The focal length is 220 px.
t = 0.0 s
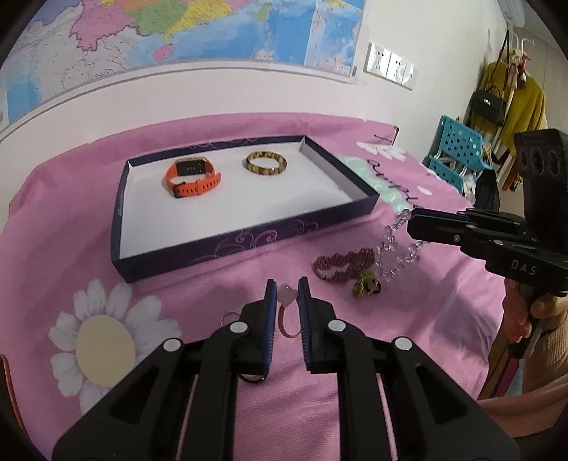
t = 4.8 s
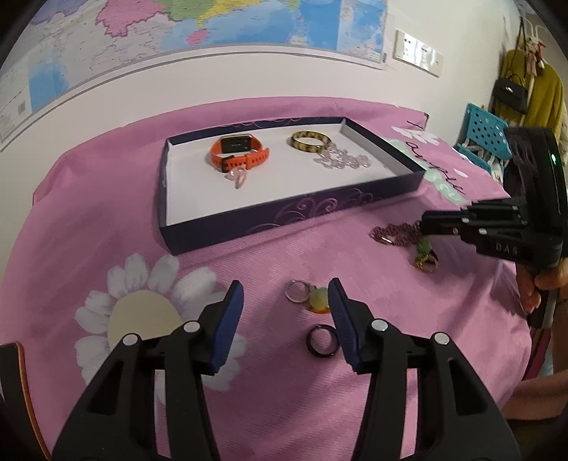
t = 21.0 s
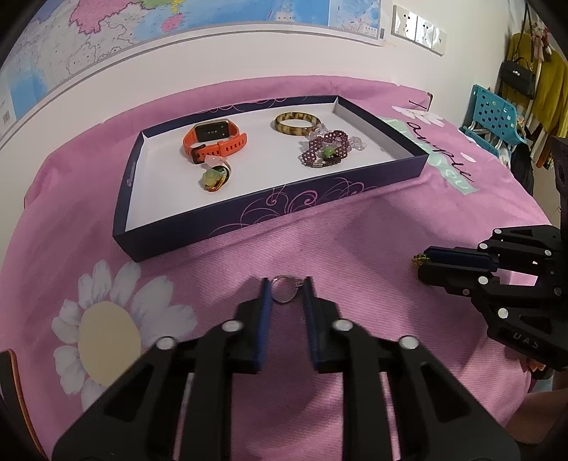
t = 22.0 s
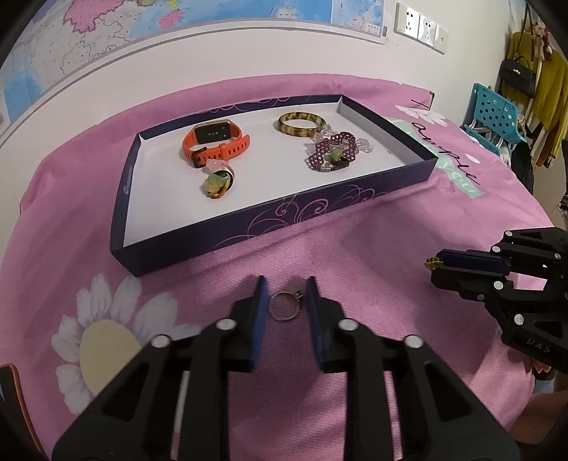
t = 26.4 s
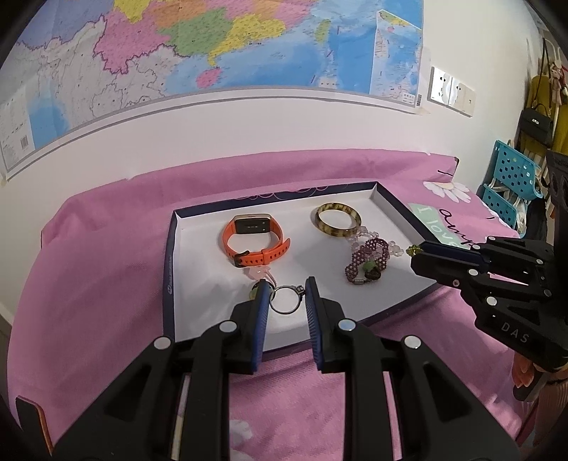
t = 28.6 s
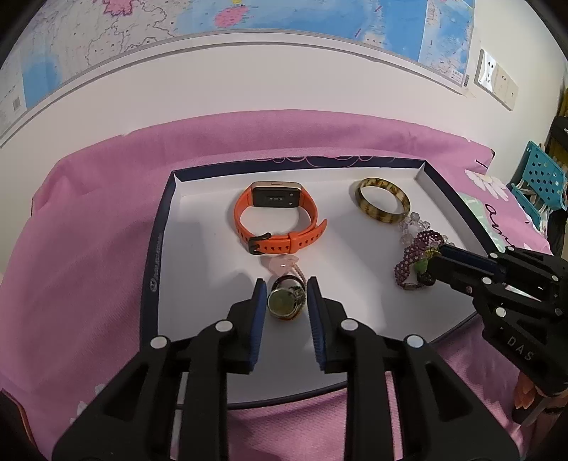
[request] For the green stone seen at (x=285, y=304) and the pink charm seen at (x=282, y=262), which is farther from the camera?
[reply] pink charm
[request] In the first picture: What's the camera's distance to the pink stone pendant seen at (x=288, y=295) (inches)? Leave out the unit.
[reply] 5.0
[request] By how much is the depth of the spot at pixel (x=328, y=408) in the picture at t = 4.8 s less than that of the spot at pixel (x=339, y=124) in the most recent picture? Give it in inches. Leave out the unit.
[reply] 7.2
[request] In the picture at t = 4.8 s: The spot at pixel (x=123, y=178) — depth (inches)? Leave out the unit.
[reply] 9.1
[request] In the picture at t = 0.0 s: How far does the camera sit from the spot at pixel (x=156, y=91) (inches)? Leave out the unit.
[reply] 10.7
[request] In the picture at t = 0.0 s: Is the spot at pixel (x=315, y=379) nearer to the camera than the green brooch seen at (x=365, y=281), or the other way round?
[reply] spot at pixel (x=315, y=379)
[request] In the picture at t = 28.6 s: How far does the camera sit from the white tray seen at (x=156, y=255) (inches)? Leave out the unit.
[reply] 5.0
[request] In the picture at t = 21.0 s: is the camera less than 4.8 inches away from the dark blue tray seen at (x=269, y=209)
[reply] Nope
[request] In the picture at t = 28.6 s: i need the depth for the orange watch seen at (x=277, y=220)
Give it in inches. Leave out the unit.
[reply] 7.3
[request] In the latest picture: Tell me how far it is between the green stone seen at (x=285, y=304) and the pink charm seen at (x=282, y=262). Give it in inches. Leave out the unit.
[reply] 1.2
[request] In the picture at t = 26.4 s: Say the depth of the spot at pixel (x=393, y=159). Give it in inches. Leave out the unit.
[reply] 16.4
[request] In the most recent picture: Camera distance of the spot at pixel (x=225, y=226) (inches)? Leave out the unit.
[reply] 7.0
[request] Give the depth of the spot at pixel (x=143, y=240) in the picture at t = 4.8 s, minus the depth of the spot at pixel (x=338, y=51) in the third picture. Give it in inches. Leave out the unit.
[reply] -6.3
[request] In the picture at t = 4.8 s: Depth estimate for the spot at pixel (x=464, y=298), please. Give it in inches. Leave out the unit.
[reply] 5.5
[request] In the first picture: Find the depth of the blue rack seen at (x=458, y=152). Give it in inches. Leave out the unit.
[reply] 27.5
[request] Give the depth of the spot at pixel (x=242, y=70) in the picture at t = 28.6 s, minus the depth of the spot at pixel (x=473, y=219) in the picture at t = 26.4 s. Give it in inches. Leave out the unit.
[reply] -3.9
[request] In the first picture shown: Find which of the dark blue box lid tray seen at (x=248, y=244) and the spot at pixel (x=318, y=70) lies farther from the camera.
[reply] spot at pixel (x=318, y=70)
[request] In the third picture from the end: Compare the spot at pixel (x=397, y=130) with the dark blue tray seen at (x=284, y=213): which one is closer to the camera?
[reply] dark blue tray seen at (x=284, y=213)
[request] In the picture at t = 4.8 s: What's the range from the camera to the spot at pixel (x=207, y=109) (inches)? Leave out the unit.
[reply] 12.8
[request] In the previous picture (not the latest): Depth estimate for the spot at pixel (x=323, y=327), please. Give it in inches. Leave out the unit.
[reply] 3.1
